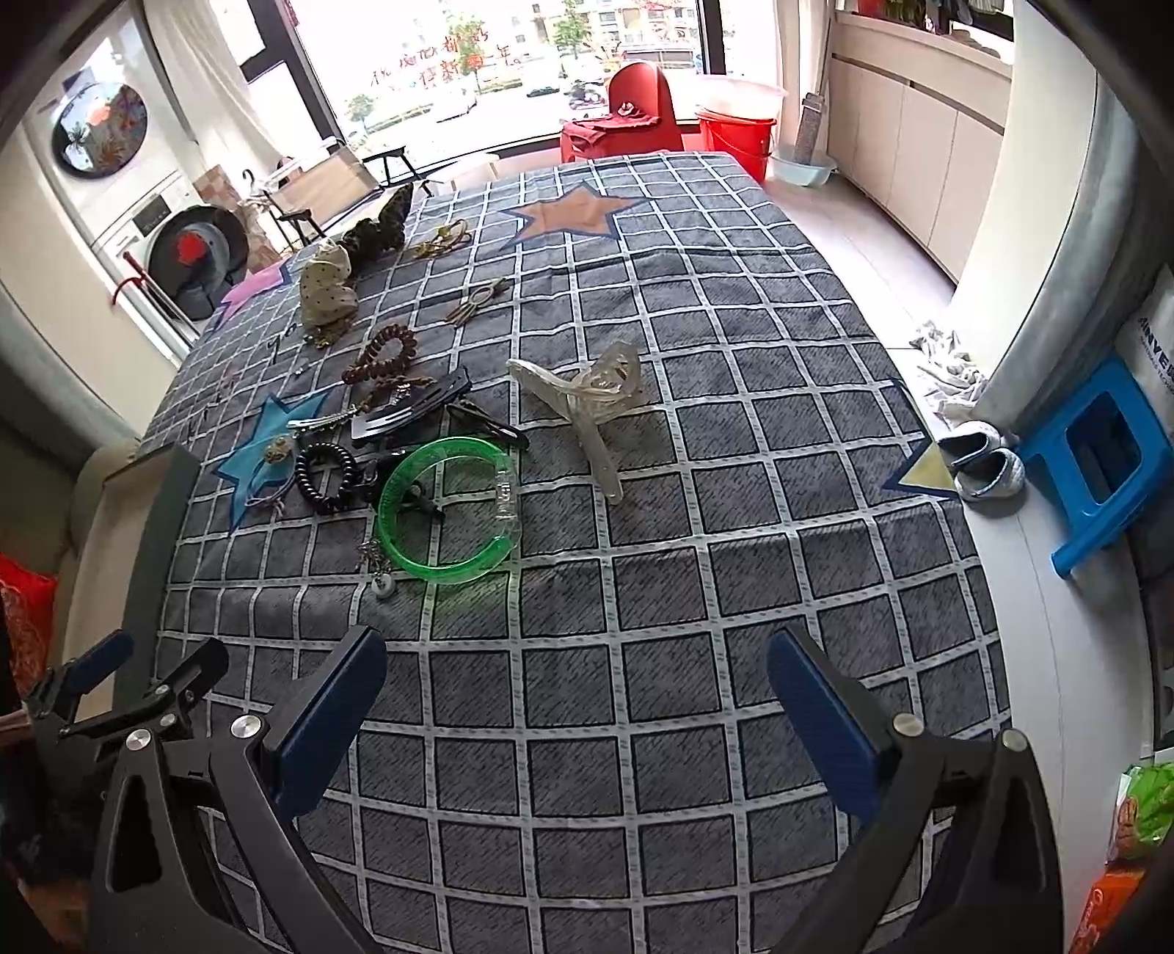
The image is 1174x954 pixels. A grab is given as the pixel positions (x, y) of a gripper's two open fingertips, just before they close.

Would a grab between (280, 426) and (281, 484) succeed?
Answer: Yes

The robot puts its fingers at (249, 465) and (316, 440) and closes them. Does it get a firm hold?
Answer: Yes

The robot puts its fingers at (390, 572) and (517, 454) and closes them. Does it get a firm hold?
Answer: Yes

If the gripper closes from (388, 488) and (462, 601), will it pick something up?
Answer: No

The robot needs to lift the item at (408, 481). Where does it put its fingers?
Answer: [[389, 571], [519, 454]]

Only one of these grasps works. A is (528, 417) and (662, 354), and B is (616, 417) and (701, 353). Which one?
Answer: A

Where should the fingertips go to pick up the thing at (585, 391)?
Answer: [[543, 419], [649, 351]]

